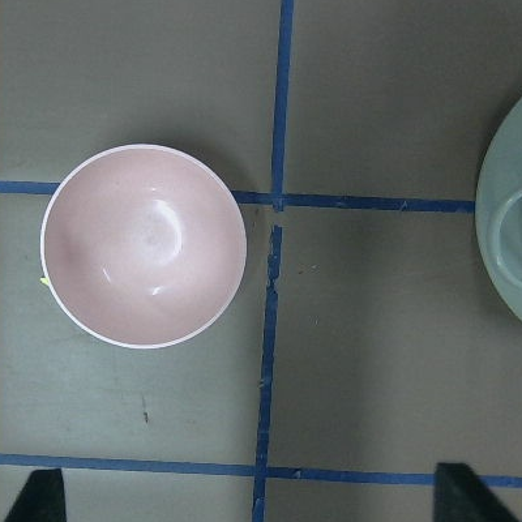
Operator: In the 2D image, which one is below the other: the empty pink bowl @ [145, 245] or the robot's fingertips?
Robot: the robot's fingertips
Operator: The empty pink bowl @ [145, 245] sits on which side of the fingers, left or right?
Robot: left
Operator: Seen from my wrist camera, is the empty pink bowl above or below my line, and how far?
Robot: 3.7 cm up
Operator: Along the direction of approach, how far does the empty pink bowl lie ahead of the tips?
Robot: 34.4 cm
